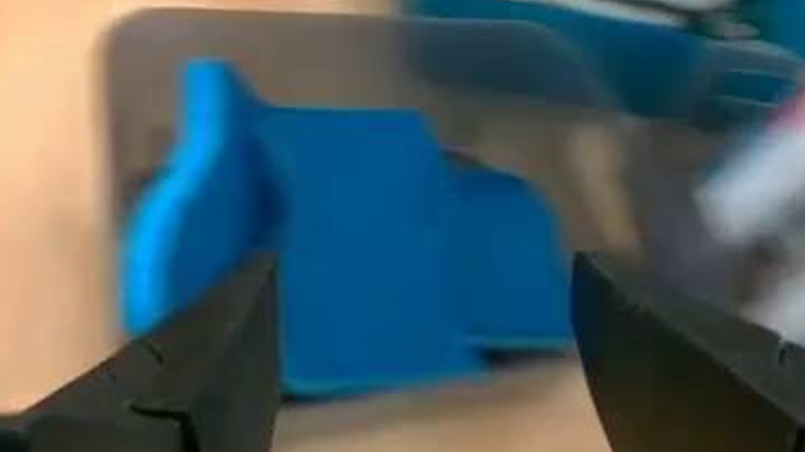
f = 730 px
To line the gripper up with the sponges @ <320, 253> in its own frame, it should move 2.7 centimetres left and 5.9 centimetres down.
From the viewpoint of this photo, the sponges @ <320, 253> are 24.2 centimetres away.
